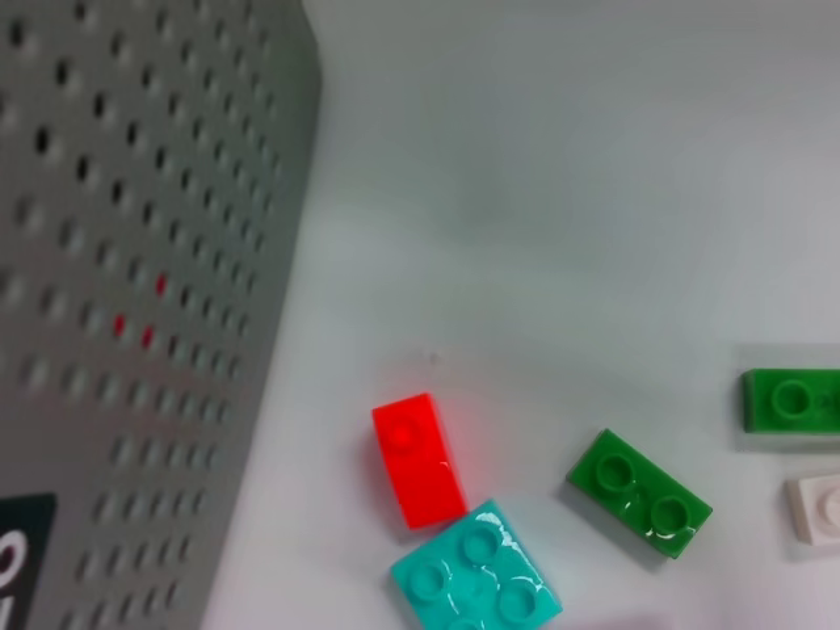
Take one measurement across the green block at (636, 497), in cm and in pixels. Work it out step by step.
Real size ≈ 1.6 cm
Edge pixels: (620, 519), (659, 468)
Size in the image = √((659 - 620)² + (519 - 468)²) = 64 px
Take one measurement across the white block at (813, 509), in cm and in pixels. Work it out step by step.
Real size ≈ 1.5 cm
Edge pixels: (813, 478), (813, 545)
Size in the image = 545 - 478 = 67 px
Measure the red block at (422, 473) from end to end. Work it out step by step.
Real size ≈ 3.1 cm
Edge pixels: (400, 402), (437, 522)
Size in the image = √((437 - 400)² + (522 - 402)²) = 126 px
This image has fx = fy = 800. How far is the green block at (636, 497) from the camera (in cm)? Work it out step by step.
Depth = focal length · real size / size in the image = 800 · 1.6 / 64 = 20.0 cm
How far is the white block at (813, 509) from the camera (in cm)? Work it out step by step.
Depth = focal length · real size / size in the image = 800 · 1.5 / 67 = 17.9 cm
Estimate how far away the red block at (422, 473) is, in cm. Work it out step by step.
Depth = focal length · real size / size in the image = 800 · 3.1 / 126 = 19.7 cm
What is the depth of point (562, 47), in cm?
22.6
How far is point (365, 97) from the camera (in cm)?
23.2
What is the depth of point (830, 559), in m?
0.20
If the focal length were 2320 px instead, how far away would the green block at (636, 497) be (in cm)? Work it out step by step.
Depth = focal length · real size / size in the image = 2320 · 1.6 / 64 = 58.0 cm
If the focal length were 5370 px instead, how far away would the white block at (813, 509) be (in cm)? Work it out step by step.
Depth = focal length · real size / size in the image = 5370 · 1.5 / 67 = 120.2 cm
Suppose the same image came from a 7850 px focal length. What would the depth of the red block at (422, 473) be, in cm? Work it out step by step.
Depth = focal length · real size / size in the image = 7850 · 3.1 / 126 = 193.1 cm
